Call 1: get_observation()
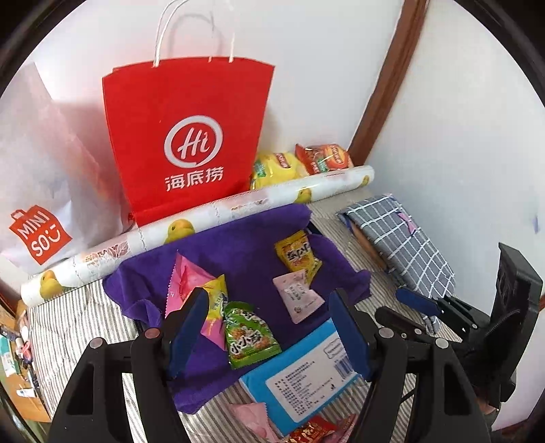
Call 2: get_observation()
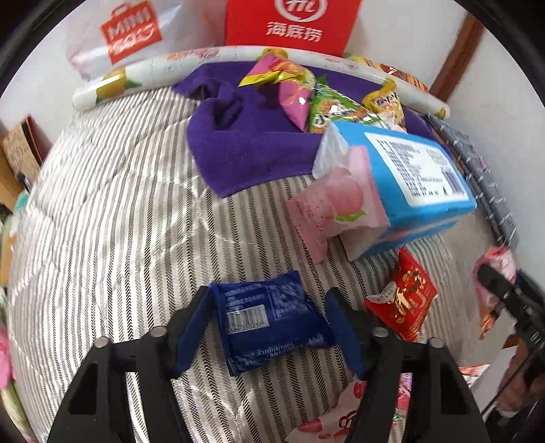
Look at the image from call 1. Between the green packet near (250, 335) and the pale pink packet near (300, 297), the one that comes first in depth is the green packet.
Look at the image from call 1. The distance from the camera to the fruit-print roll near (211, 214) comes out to 31.5 cm.
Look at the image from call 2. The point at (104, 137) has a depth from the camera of 17.5 cm.
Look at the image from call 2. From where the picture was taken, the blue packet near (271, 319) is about 11.1 cm away.
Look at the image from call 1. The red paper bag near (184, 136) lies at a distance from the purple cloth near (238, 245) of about 19.4 cm.
